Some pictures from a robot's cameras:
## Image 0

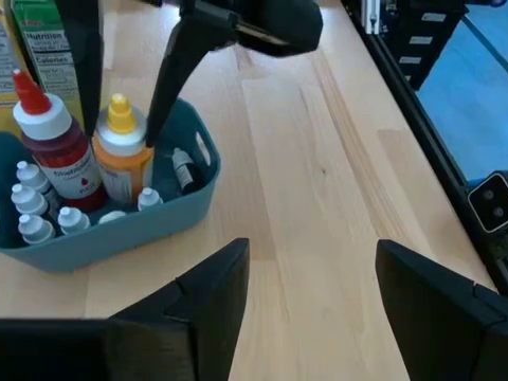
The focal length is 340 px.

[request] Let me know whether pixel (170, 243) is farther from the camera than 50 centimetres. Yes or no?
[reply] no
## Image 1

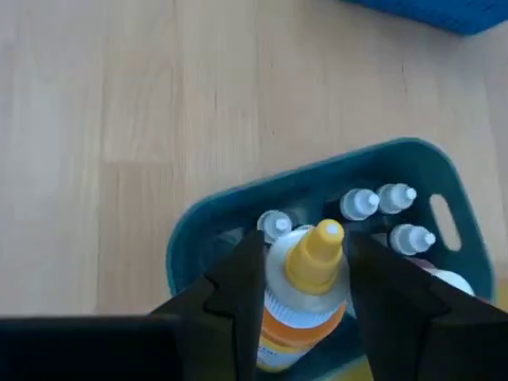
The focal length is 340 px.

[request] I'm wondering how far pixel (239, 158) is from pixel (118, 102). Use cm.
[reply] I'd say 8.0 centimetres.
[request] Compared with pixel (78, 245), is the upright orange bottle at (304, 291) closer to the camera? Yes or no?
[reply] yes
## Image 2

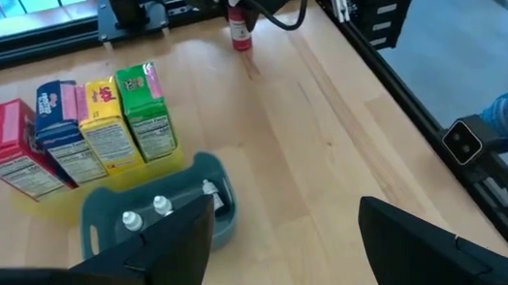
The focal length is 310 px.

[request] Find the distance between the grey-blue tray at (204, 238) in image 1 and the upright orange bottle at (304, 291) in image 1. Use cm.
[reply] Just about 11.1 centimetres.
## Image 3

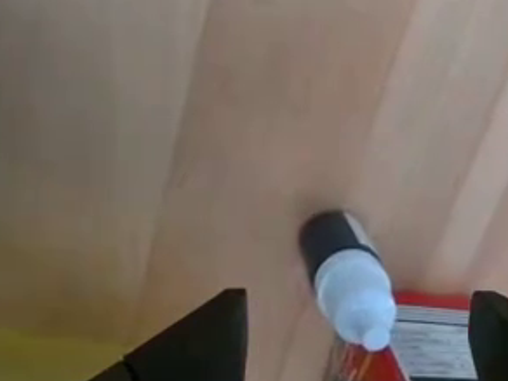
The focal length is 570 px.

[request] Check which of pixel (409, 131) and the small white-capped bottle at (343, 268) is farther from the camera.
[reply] Pixel (409, 131) sits farther back.
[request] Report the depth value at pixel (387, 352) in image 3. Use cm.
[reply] 13.7 centimetres or so.
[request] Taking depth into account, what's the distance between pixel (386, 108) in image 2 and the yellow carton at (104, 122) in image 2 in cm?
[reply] roughly 37.2 centimetres
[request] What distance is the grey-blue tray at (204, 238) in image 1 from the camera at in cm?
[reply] Roughly 19.9 centimetres from the viewpoint.
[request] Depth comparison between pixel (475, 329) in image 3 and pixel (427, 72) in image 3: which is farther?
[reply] Pixel (427, 72) in image 3 lies farther out.
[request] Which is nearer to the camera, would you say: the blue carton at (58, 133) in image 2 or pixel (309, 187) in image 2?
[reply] The blue carton at (58, 133) in image 2 is closer to the camera.
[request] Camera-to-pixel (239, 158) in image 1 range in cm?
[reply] That's 22.0 centimetres.
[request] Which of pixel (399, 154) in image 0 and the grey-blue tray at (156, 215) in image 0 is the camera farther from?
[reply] That's pixel (399, 154) in image 0.
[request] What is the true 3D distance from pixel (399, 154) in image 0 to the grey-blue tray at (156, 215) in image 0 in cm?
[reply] Approximately 26.2 centimetres.
